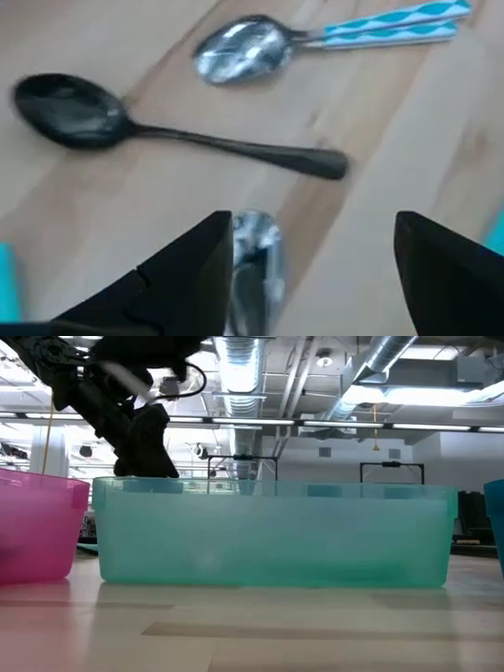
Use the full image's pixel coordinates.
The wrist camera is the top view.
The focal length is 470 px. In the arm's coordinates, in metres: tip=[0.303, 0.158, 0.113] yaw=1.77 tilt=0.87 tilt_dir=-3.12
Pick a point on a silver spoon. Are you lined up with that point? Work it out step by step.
Silver spoon: pixel (255, 265)
Where the gripper would land if lowered straight down: (246, 312)
Gap right in the image ≈ 0.002 m
Gap up in the image ≈ 0.020 m
Image right, in the arm's axes = (cos(yaw), sin(yaw)) = (cos(1.77), sin(1.77)) = (-0.198, 0.980)
Image up, in the arm's axes = (-sin(yaw), cos(yaw)) = (-0.980, -0.198)
Move = gap right * image right + gap up * image up = 0.002 * (-0.198, 0.980) + 0.020 * (-0.980, -0.198) = (-0.020, -0.002) m
New position = tip + move = (0.303, 0.158) + (-0.020, -0.002) = (0.283, 0.156) m
Length of the move = sqrt((-0.020)^2 + (-0.002)^2) = 0.02010 m
Lined up (within 0.02 m)? 0.02010 >= 0.02, so no
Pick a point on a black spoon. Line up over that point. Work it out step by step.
Black spoon: pixel (98, 120)
Where the gripper would land if lowered straight down: (246, 312)
Gap right in the image ≈ -0.076 m
Gap up in the image ≈ 0.085 m
Image right, in the arm's axes = (cos(yaw), sin(yaw)) = (cos(1.77), sin(1.77)) = (-0.198, 0.980)
Image up, in the arm's axes = (-sin(yaw), cos(yaw)) = (-0.980, -0.198)
Move = gap right * image right + gap up * image up = -0.076 * (-0.198, 0.980) + 0.085 * (-0.980, -0.198) = (-0.068, -0.091) m
New position = tip + move = (0.303, 0.158) + (-0.068, -0.091) = (0.235, 0.067) m
Length of the move = sqrt((-0.068)^2 + (-0.091)^2) = 0.114 m
Lined up before the move (within 0.02 m)? 0.114 >= 0.02, so no
